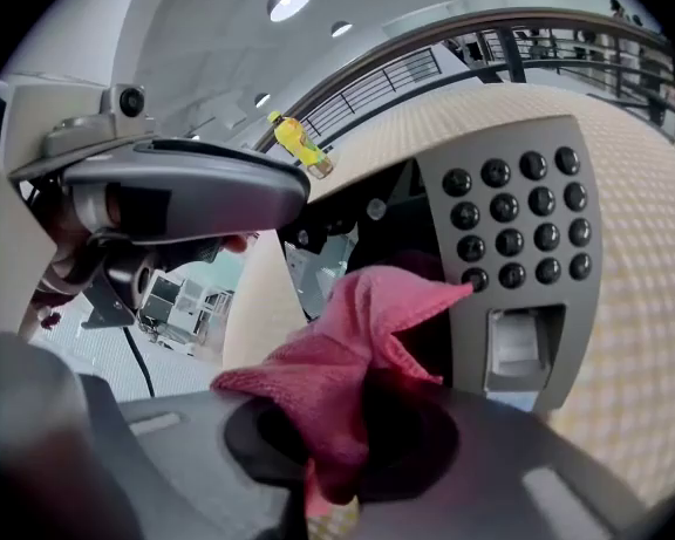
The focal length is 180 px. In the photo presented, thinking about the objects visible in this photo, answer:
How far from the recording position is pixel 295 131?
0.372 m

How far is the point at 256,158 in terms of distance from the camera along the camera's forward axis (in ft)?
0.271

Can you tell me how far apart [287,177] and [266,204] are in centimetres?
1.7

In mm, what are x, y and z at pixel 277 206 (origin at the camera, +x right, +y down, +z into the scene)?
(-31, -33, 86)

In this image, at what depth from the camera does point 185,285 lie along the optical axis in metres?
2.467

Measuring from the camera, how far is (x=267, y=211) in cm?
8.5

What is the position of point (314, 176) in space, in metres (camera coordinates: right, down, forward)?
(-0.068, -0.271, 0.475)

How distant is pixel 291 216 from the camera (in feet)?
0.308

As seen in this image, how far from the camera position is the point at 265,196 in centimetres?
7.9

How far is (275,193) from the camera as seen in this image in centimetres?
8.1

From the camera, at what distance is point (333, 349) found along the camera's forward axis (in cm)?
7.3

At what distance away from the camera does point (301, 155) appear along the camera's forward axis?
416 millimetres

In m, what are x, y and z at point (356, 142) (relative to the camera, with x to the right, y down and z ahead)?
(0.056, -0.398, 0.478)
